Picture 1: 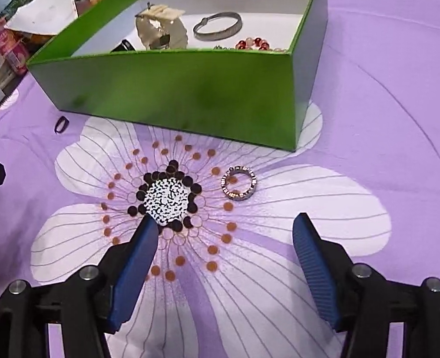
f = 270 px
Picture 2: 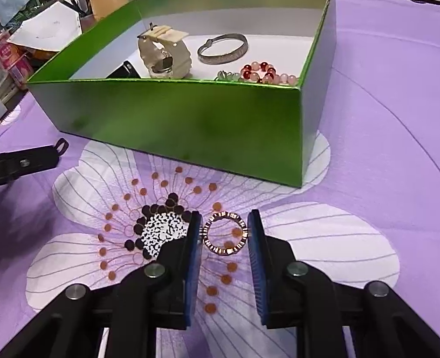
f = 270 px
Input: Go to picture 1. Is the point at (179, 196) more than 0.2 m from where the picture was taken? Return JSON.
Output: {"value": false}
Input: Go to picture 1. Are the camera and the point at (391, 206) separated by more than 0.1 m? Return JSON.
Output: {"value": true}
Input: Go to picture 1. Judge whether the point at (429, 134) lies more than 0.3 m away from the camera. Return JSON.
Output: {"value": false}
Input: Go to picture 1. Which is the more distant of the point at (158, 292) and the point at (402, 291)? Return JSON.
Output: {"value": "point at (158, 292)"}
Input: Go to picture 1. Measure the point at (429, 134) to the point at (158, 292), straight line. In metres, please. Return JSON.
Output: {"value_m": 0.210}
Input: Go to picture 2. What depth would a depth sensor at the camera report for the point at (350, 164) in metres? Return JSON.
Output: {"value_m": 0.162}
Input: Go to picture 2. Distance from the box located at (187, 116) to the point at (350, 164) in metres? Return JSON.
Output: {"value_m": 0.108}
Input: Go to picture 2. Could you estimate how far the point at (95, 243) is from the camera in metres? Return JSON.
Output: {"value_m": 0.170}
